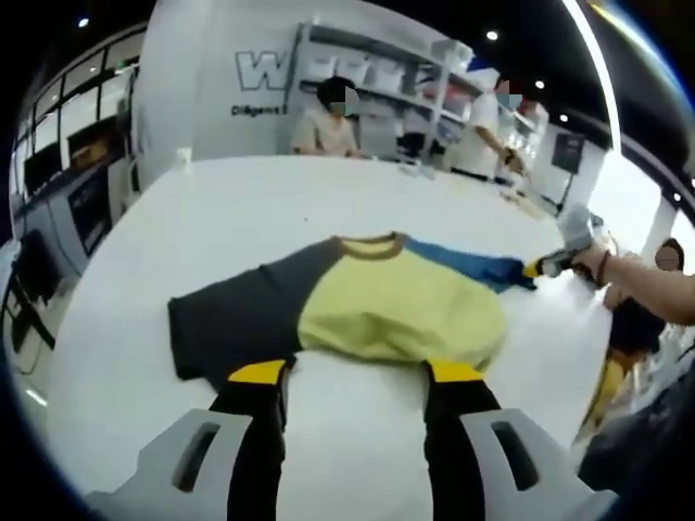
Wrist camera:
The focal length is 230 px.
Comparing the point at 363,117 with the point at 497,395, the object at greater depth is the point at 363,117.
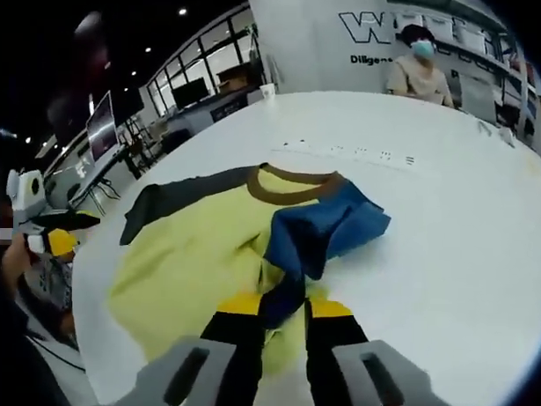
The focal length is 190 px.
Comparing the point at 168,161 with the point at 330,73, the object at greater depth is the point at 330,73.
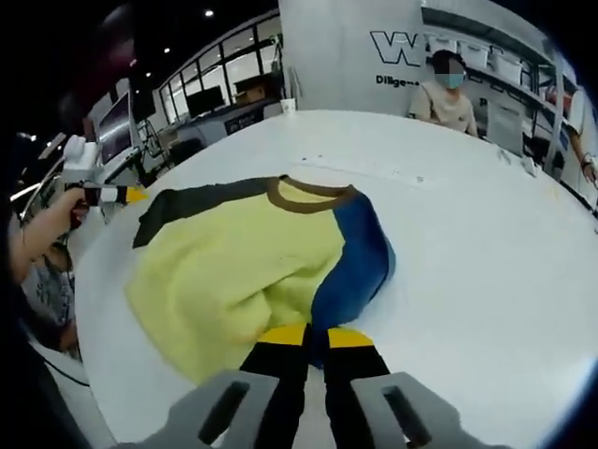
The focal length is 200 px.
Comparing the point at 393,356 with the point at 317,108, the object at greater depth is the point at 317,108.
